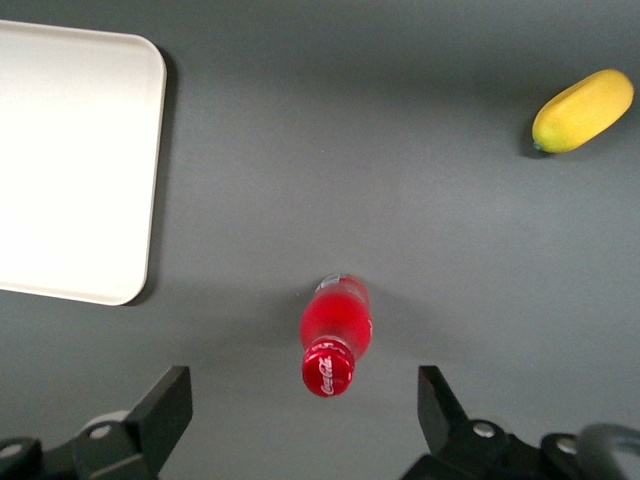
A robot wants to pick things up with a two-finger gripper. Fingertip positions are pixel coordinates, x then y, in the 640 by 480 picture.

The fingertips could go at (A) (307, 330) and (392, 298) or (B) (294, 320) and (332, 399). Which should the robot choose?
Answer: B

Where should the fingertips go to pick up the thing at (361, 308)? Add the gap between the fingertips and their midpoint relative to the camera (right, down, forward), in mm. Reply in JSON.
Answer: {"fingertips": [[289, 336], [376, 344]], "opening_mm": 52, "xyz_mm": [5, 60, 230]}

